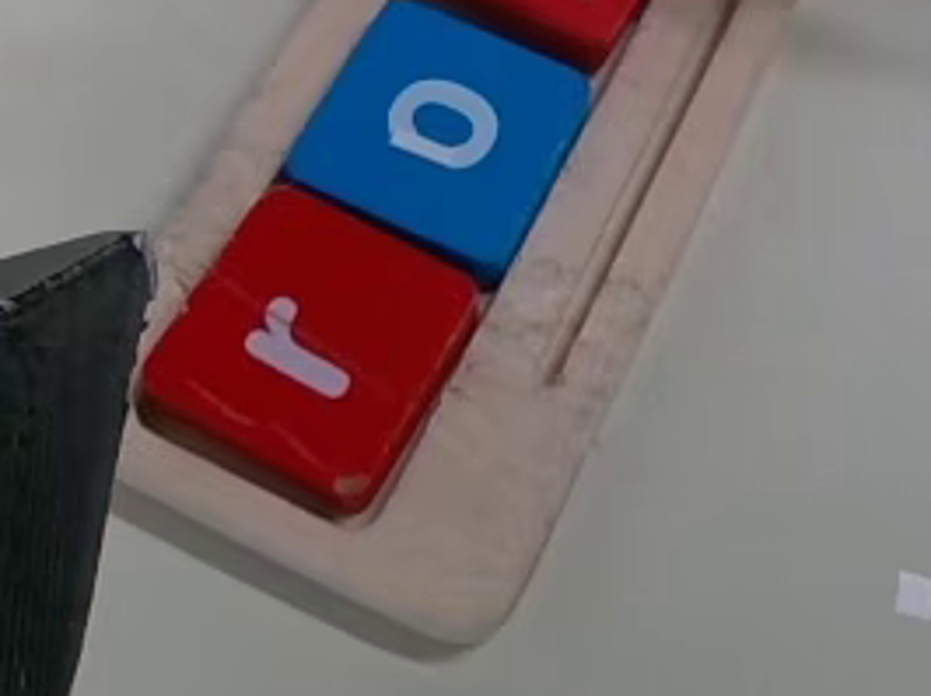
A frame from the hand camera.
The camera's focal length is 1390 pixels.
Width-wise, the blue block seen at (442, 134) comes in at 1.2 in.
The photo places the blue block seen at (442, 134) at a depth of 6.9 in.
